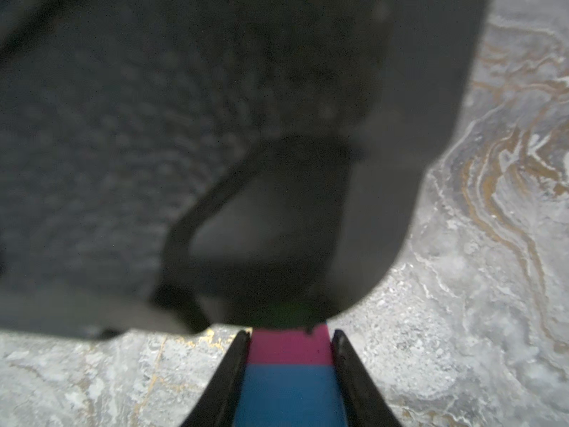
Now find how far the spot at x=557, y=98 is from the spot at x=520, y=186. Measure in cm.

3.3 centimeters.

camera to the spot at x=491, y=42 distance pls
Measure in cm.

8.5 centimeters.

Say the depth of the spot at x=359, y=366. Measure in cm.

7.4 centimeters.

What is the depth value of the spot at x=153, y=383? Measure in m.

0.142 meters.

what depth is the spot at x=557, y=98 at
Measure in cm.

8.9 centimeters.

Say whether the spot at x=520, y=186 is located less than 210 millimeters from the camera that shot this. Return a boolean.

True

